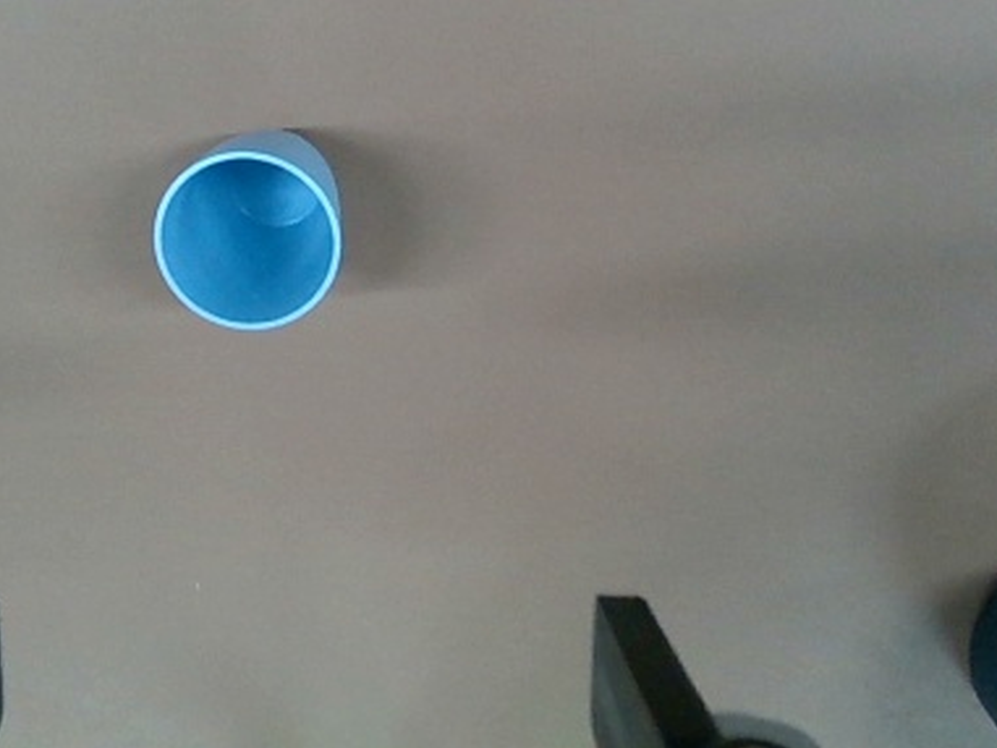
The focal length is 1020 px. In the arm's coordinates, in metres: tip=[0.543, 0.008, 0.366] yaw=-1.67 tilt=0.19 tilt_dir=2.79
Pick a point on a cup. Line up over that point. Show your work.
Cup: at (247, 234)
Where the gripper would land: (377, 157)
Error right in the picture ≈ -0.065 m
Error up in the picture ≈ -0.035 m
Picture right, in the arm's axes = (cos(yaw), sin(yaw)) = (cos(-1.67), sin(-1.67)) = (-0.099, -0.995)
Picture up, in the arm's axes = (-sin(yaw), cos(yaw)) = (0.995, -0.099)
Move = error right × picture right + error up × picture up = -0.065 × (-0.099, -0.995) + (-0.035) × (0.995, -0.099) = (-0.028, 0.068) m
Goal = tip + move = (0.543, 0.008) + (-0.028, 0.068) = (0.515, 0.076) m
Distance to move = √((-0.028)² + 0.068²) = 0.074 m
Lined up before moving (within 0.02 m)? 0.074 ≥ 0.02, so no
